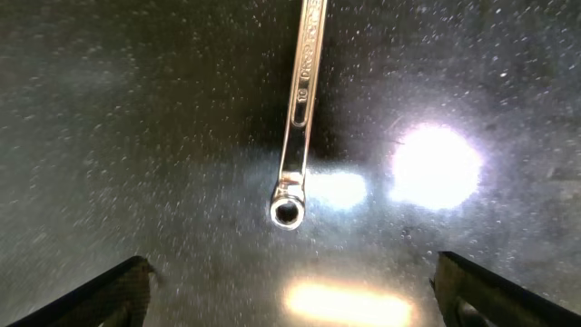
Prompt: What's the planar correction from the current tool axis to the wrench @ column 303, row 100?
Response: 0.2in to the right; 1.5in up.

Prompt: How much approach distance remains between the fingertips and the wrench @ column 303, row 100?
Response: 3.1in.

